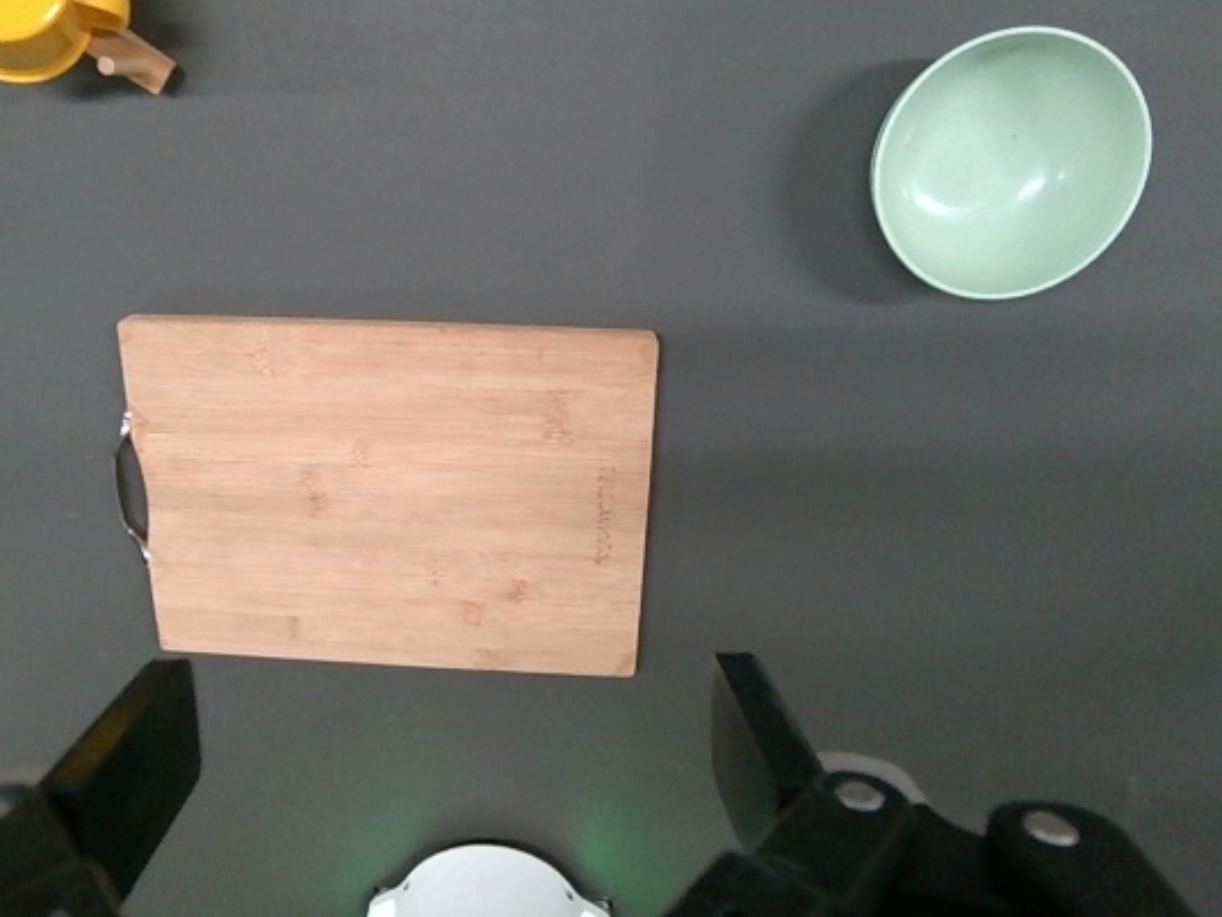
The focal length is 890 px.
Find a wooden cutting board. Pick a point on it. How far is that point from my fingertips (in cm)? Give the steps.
Where the fingertips would meet: at (457, 713), depth ~ 16.4 cm
Wooden cutting board: at (377, 493), depth ~ 56.4 cm
Ahead = object depth - fingertip depth = 56.4 - 16.4 = 40.0 cm
Right of the fingertips ~ -7.6 cm
Down from the fingertips ~ 1.1 cm
Straight-line distance = sqrt(ahead**2 + right**2 + down**2) = sqrt(40.0**2 + (-7.6)**2 + 1.1**2) = 40.7 cm
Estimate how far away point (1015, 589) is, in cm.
56.8
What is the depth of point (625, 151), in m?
0.503
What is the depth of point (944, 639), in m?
0.583
